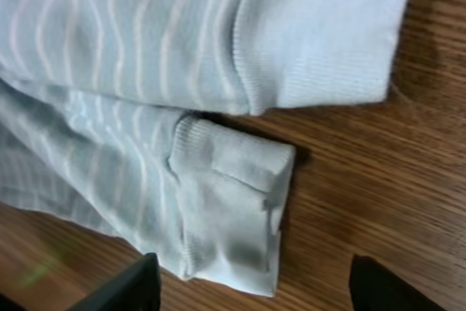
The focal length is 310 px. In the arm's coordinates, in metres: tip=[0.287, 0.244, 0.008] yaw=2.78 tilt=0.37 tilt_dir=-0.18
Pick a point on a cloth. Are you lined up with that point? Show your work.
Cloth: pixel (97, 63)
Where the gripper would land: (278, 235)
Offset right in the image ≈ -0.056 m
Offset up in the image ≈ 0.057 m
Image right, in the arm's axes = (cos(yaw), sin(yaw)) = (cos(2.78), sin(2.78)) = (-0.935, 0.354)
Image up, in the arm's axes = (-sin(yaw), cos(yaw)) = (-0.354, -0.935)
Move = offset right * image right + offset up * image up = -0.056 * (-0.935, 0.354) + 0.057 * (-0.354, -0.935) = (0.032, -0.073) m
Goal = tip + move = (0.287, 0.244) + (0.032, -0.073) = (0.319, 0.171) m
Distance to move = sqrt(0.032^2 + (-0.073)^2) = 0.080 m
Lined up (within 0.02 m)? 0.080 >= 0.02, so no
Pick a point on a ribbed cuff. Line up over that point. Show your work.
Ribbed cuff: pixel (231, 166)
Where the gripper would land: (278, 235)
Offset right in the image ≈ -0.014 m
Offset up in the image ≈ 0.028 m
Image right, in the arm's axes = (cos(yaw), sin(yaw)) = (cos(2.78), sin(2.78)) = (-0.935, 0.354)
Image up, in the arm's axes = (-sin(yaw), cos(yaw)) = (-0.354, -0.935)
Move = offset right * image right + offset up * image up = -0.014 * (-0.935, 0.354) + 0.028 * (-0.354, -0.935) = (0.003, -0.031) m
Goal = tip + move = (0.287, 0.244) + (0.003, -0.031) = (0.290, 0.213) m
Distance to move = sqrt(0.003^2 + (-0.031)^2) = 0.031 m
Lined up before the move (within 0.02 m)? 0.031 >= 0.02, so no
